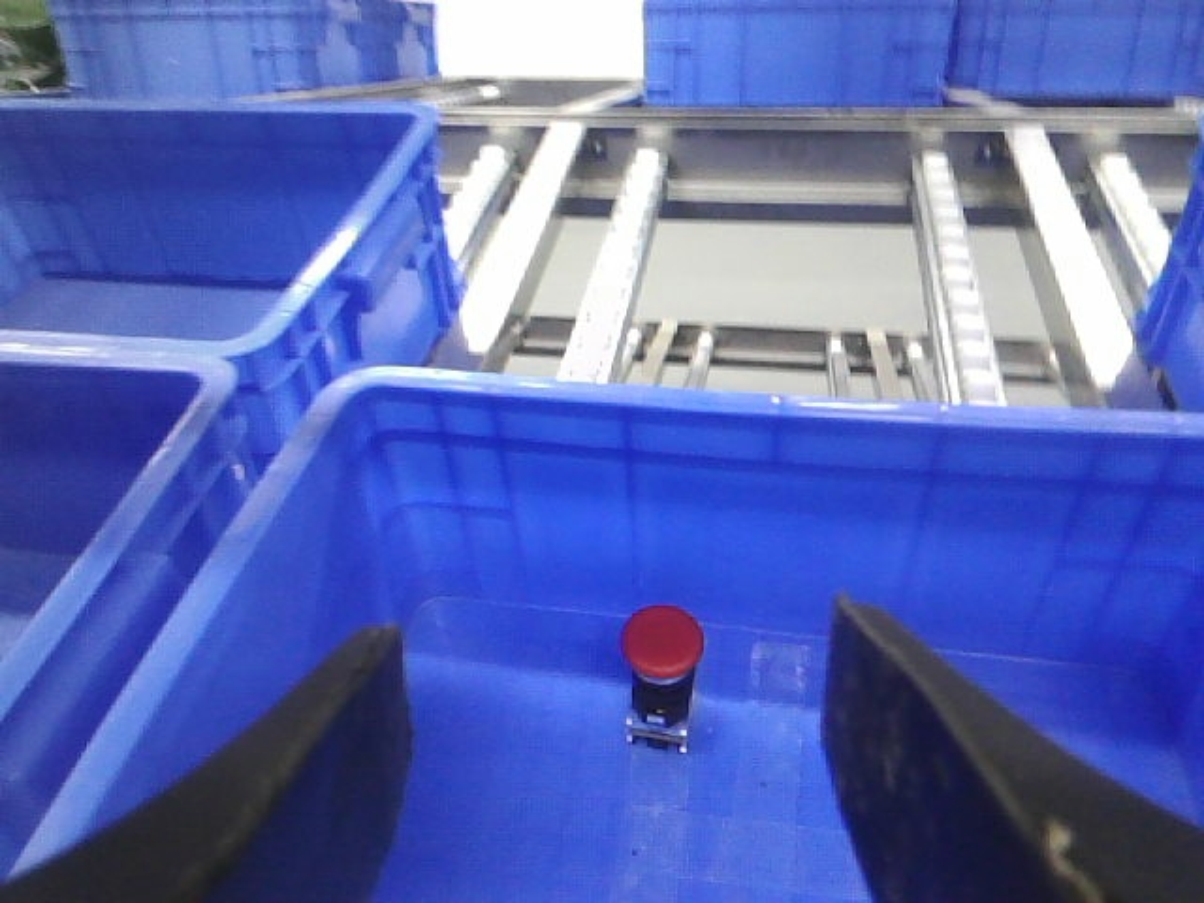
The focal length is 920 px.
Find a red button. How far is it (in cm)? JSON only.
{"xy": [663, 634], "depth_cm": 42.8}
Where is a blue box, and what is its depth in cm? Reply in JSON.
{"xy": [1018, 47], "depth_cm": 155.5}
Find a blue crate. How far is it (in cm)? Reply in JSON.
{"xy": [495, 516], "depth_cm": 48.9}
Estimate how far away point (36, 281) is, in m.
0.85
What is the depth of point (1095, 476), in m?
0.41
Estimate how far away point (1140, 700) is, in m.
0.47
